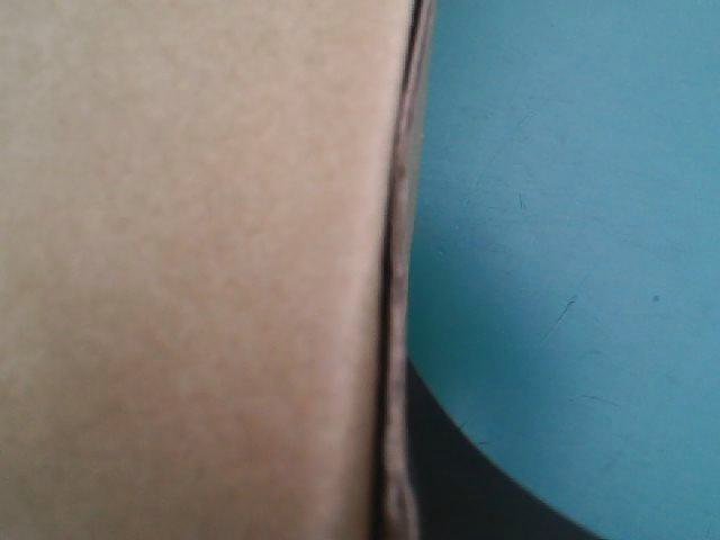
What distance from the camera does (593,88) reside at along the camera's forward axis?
282 millimetres

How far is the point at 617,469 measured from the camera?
26.2cm

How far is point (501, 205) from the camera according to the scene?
0.940ft

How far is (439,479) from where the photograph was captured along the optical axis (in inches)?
2.88

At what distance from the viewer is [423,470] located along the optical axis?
0.075 metres

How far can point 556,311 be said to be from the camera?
0.899ft

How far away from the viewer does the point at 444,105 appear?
300 millimetres

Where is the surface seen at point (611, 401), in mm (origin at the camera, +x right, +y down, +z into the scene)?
(120, 74, 265)

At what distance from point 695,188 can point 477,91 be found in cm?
11.5

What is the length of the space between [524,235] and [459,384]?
0.270 feet

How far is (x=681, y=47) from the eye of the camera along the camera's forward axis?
10.82 inches

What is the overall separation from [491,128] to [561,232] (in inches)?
2.55

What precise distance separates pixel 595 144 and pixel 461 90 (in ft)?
0.241

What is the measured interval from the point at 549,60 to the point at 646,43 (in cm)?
4.6

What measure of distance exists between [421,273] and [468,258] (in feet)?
0.085

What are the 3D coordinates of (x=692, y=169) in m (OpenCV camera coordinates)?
(0.159, -0.036, 0.267)

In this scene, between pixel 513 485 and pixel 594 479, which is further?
pixel 594 479

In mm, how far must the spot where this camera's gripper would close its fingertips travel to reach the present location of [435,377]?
171

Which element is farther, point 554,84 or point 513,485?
point 554,84

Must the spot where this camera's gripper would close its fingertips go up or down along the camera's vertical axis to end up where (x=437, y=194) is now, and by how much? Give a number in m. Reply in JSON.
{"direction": "up", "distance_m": 0.059}

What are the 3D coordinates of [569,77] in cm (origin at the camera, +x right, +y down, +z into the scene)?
(10.8, -8.5, 28.6)

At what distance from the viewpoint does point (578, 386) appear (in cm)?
26.9

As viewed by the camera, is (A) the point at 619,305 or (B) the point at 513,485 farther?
(A) the point at 619,305

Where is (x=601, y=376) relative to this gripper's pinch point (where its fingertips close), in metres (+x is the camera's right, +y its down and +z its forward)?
(0.114, 0.031, 0.145)

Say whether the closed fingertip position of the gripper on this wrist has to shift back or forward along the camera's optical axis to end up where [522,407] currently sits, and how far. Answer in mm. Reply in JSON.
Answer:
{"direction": "forward", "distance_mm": 152}
